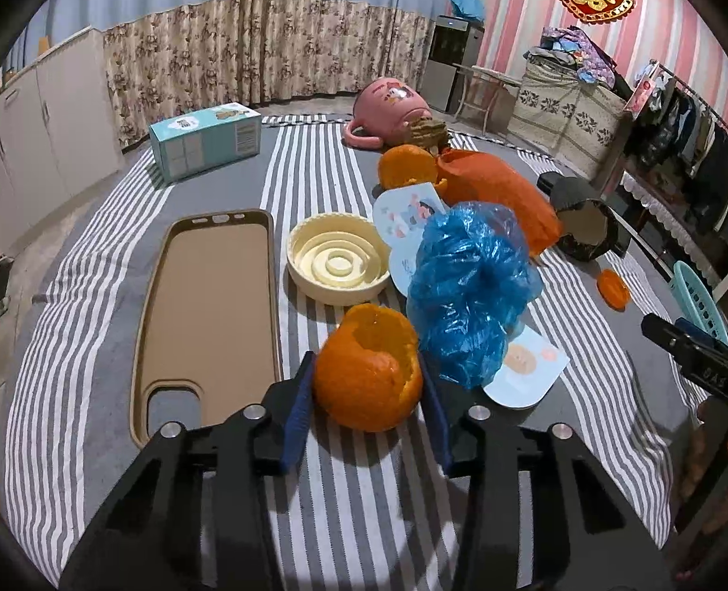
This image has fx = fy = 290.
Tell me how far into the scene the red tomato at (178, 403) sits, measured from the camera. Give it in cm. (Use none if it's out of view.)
none
10 centimeters: is the cream lid farther than that from the camera? (yes/no)
(Use none if it's out of view.)
Yes.
Does pixel (188, 76) appear deeper in the image than the crumpled blue plastic bag? (yes/no)
(Use none if it's out of view.)
Yes.
Point to a striped cloth, then give the depth in cm. (Use none if it's out of view.)
(366, 504), 9.3 centimeters
